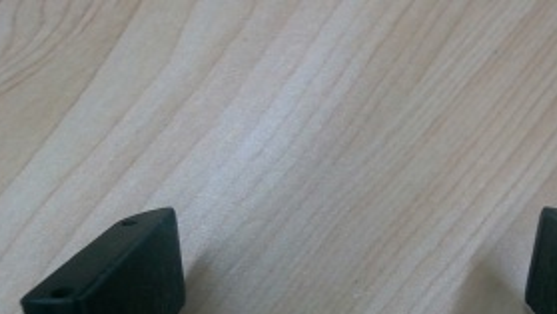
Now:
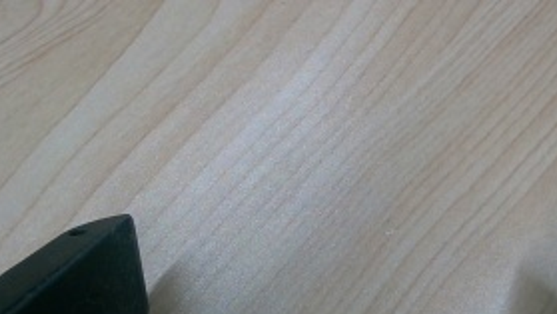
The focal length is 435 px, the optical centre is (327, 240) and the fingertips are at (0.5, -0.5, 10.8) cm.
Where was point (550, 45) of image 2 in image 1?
[519, 82]
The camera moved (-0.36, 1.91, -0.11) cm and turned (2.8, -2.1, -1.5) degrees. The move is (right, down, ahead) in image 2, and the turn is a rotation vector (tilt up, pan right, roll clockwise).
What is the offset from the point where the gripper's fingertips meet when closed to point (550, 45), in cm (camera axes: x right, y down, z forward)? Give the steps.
Same point in image 1: (519, 82)
Lens distortion: small
With the camera's turn undone = (519, 82) rotated by (-2.8, 2.1, 1.5) degrees = (539, 108)
Shift in y = 108 - 45 = 63 px
Pixels from centre = 108 - 240 = -132 px
Depth = (focal length · move down - pixels from centre · move ahead) / shift = (435 · 1.91 - (-132) · (-0.11)) / 63 = (830.85 - 14.52) / 63 = 816.33 / 63 = 13.0 cm
Right of the camera = (x - centre x) · depth / focal length = (550 - 327) · 13.0 / 435 = 6.7 cm
Down from the camera = (y - centre y) · depth / focal length = (45 - 240) · 13.0 / 435 = -5.8 cm
Offset = (right, down, depth) - fingertips = (6.7, -5.8, 13.0) - (0.5, -0.5, 10.8) = (6.2, -5.3, 2.2) cm
Is that point where the fingertips would close? no
